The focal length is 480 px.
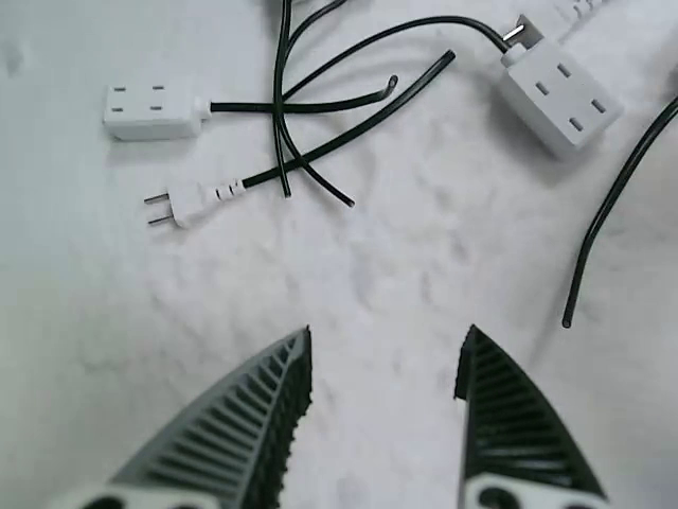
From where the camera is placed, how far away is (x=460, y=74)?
9.61 inches

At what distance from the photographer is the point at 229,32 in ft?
0.911

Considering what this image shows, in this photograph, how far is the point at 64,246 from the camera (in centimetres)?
26.9

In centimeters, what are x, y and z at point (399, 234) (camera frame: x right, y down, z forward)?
(2.9, -1.0, 23.4)

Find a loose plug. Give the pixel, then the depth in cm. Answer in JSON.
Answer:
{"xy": [181, 204], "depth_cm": 24.8}

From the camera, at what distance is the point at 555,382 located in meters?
0.208

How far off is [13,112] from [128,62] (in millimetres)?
81

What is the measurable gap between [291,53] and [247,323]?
0.492 ft

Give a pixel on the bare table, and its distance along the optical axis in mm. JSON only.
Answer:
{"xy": [425, 266], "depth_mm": 228}

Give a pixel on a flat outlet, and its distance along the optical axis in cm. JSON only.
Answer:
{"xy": [149, 112], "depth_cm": 25.2}

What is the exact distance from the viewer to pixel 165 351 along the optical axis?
0.804 ft

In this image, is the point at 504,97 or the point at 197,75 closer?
the point at 504,97

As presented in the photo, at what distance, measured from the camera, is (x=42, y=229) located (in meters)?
0.274

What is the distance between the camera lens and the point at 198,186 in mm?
250

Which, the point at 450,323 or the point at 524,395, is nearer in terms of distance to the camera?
the point at 524,395

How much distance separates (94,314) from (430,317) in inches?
6.95

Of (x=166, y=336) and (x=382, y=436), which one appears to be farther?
(x=166, y=336)

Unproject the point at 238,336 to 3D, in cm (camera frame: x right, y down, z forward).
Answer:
(-5.1, 4.1, 23.9)

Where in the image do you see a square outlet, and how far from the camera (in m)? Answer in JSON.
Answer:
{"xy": [558, 100], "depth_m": 0.210}

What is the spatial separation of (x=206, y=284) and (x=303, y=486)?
0.355ft

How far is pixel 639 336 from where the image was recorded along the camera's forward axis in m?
0.205
